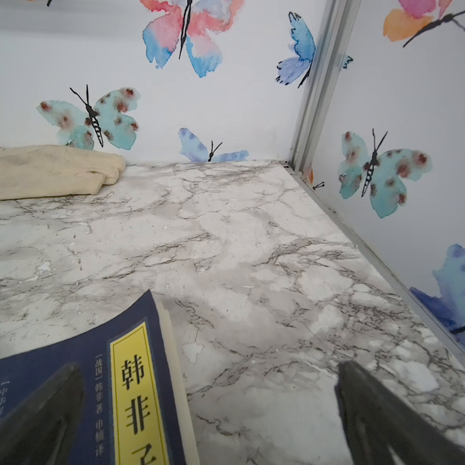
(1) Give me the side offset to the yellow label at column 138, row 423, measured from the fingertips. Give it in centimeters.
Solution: Should be 3.5 cm to the left.
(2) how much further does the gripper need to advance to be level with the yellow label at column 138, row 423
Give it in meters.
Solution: 0.018 m or so.
